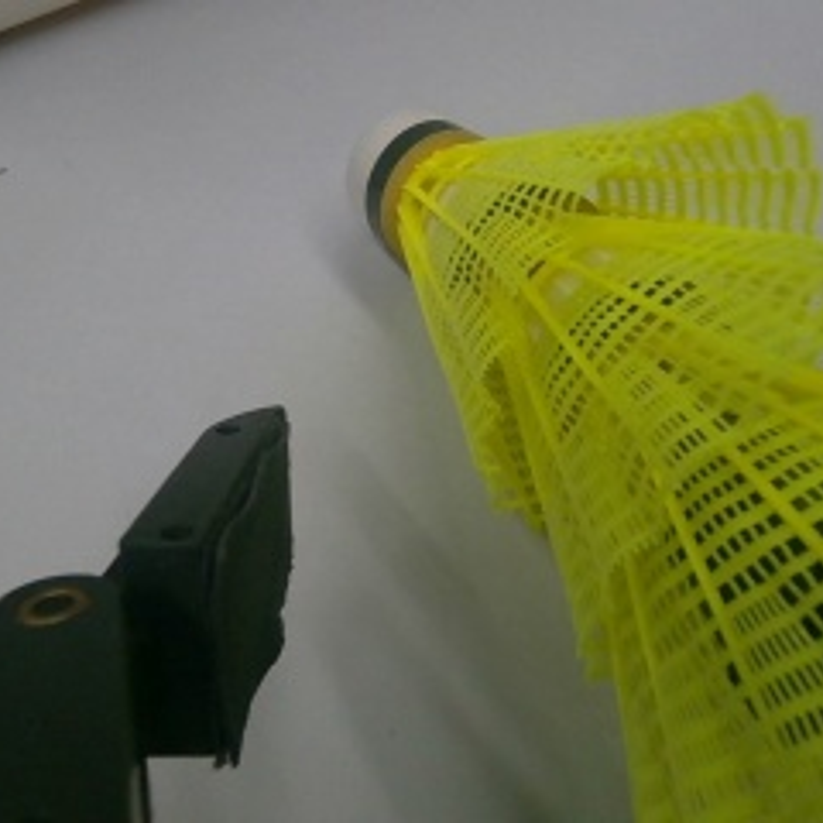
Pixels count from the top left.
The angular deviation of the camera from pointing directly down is 32 degrees.
